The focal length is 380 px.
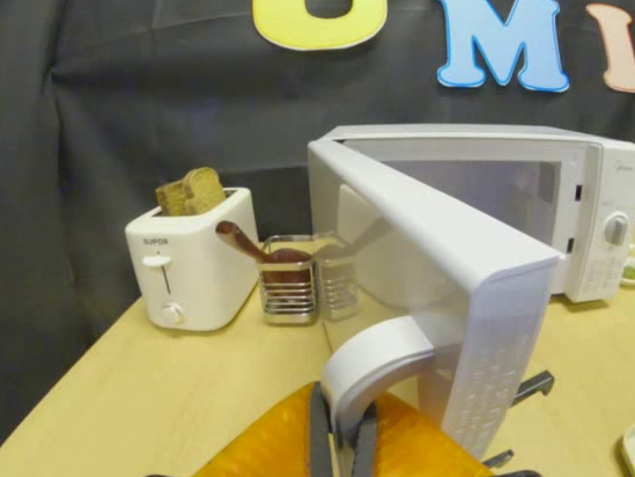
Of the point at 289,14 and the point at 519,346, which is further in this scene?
the point at 289,14

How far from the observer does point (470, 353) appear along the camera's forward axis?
0.096 metres

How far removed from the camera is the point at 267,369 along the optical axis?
40.6cm

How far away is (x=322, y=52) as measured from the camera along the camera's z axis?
2.266ft

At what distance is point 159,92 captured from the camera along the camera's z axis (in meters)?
0.698

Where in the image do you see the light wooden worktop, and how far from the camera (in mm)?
(154,411), 330 mm

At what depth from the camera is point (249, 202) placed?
0.610 meters

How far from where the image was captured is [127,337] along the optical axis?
1.536 feet

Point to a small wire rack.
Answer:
[292,284]

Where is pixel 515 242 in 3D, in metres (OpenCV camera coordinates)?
(0.060, 0.002, 0.101)

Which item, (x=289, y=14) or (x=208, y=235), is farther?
(x=289, y=14)

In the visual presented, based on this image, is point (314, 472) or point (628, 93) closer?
point (314, 472)

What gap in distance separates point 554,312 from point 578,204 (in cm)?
17.9

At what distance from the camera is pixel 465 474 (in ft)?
0.248

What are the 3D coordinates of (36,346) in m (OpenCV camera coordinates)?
(-0.612, 0.272, 0.596)

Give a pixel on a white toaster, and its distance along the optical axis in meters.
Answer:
(187, 266), 0.442 meters

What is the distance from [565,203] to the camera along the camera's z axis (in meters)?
0.412

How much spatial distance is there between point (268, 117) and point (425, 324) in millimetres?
713

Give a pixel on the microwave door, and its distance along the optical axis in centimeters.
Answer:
[460,290], 9.3 centimeters

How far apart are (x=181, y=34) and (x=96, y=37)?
226 mm

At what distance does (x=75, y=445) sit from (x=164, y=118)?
711 mm
